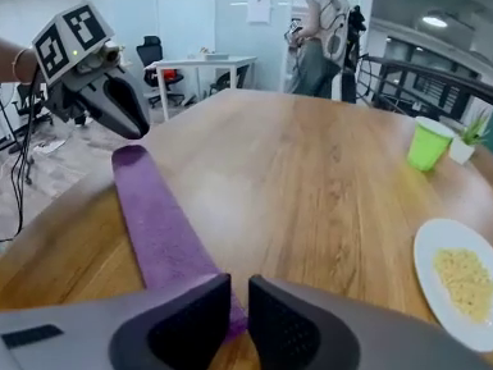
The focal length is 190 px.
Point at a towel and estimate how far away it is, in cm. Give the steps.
Location: (161, 224)
Edge pixels: (129, 235), (179, 205)
Apparent size = sqrt((179 - 129)**2 + (235 - 205)**2) = 58 px
True size ~ 5.5 cm
Depth = focal length * true size / apparent size = 190 * 5.5 / 58 = 18.0 cm
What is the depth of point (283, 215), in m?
0.198
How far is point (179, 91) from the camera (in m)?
2.946
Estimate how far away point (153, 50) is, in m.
2.485
